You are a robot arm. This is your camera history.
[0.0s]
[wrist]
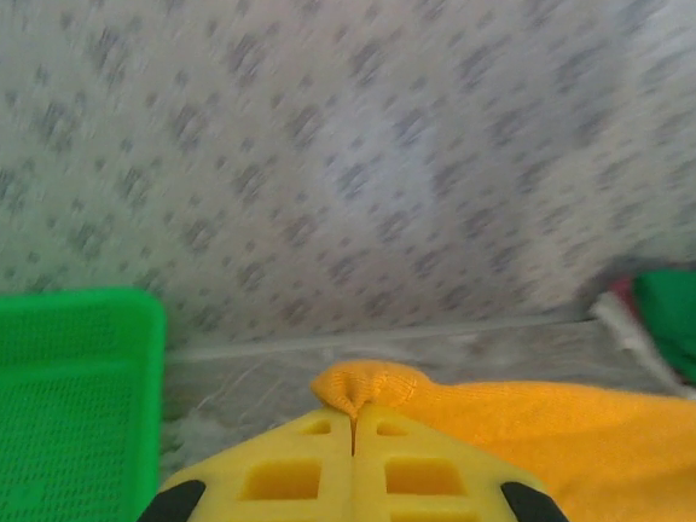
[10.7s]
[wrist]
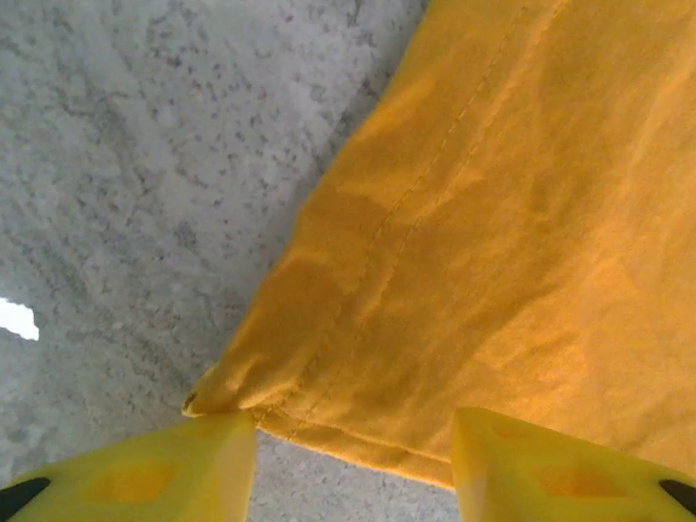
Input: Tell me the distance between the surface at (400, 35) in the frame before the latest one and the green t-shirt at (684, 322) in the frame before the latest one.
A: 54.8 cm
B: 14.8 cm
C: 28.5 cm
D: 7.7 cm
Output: A
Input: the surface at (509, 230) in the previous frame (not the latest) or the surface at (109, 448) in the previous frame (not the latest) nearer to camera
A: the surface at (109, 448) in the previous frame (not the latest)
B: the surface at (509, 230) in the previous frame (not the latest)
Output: A
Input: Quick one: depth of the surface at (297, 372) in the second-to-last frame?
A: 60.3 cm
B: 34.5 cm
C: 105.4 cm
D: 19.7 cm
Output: A
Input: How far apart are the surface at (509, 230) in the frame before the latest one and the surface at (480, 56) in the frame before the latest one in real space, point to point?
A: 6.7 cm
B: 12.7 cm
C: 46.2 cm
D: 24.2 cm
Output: D
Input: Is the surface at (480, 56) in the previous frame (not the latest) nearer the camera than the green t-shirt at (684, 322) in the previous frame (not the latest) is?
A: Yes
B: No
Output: A
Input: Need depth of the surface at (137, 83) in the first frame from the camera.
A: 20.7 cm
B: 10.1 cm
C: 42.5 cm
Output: C
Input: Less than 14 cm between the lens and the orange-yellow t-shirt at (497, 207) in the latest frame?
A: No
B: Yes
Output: B
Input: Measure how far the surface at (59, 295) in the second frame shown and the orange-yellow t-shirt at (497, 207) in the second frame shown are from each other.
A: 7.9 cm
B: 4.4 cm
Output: A
